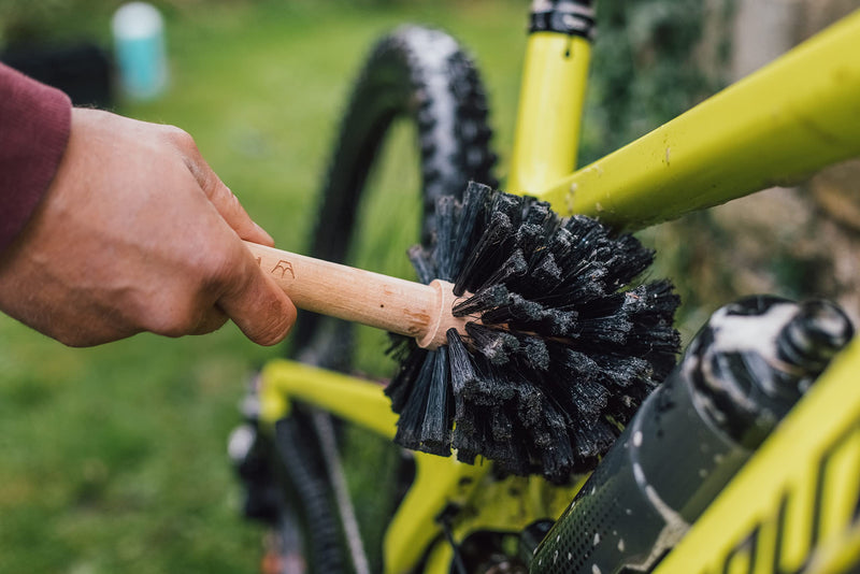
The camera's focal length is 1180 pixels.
### Across, is the bog brush bigger than 1.8 in?
yes

